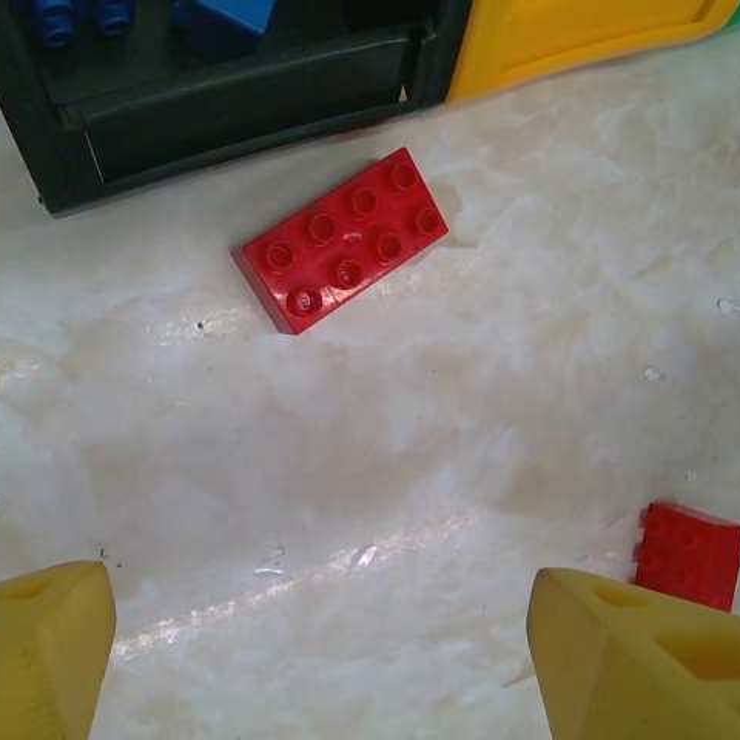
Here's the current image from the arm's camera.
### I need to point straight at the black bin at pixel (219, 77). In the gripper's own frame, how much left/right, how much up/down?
left: 2.5 cm, up: 7.3 cm

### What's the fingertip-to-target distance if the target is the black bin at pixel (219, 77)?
12.3 cm

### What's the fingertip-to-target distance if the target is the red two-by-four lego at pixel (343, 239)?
12.5 cm

